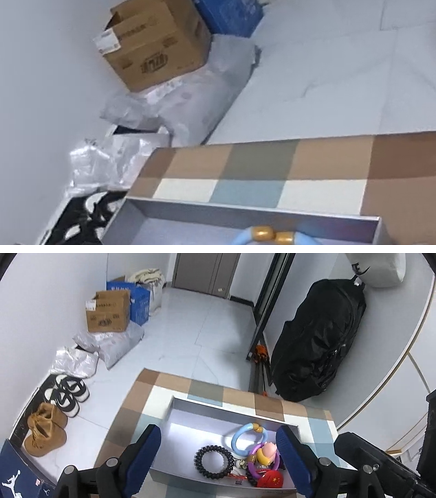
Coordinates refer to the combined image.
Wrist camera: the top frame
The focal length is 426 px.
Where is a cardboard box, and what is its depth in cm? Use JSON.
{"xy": [157, 45], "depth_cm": 111.3}
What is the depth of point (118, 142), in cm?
111.4
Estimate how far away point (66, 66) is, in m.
1.109
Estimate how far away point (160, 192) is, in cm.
37.3
